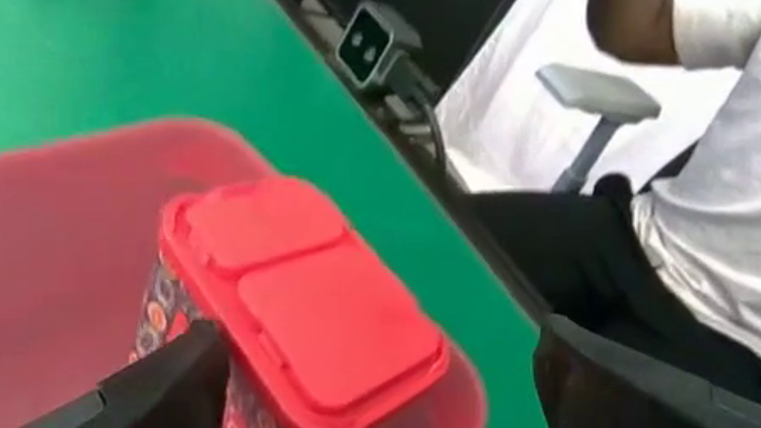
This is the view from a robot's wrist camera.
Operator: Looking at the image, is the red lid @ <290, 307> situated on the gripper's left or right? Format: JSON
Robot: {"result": "left"}
